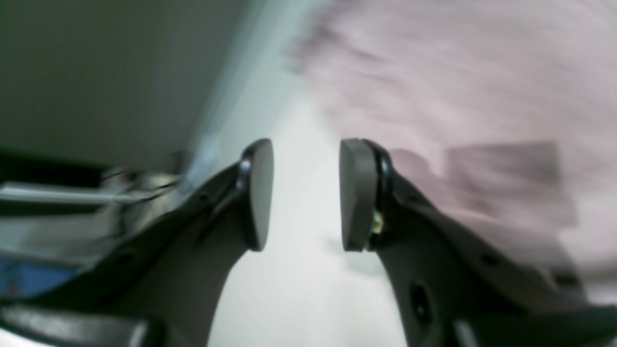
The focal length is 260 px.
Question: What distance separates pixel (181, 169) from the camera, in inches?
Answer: 23.9

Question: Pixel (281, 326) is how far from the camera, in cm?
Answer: 24.7

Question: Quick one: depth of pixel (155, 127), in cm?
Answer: 51.6

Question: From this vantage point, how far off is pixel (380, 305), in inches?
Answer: 6.6

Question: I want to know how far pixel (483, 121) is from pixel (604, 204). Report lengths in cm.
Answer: 5.9

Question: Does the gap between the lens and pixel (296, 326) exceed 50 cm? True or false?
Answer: false

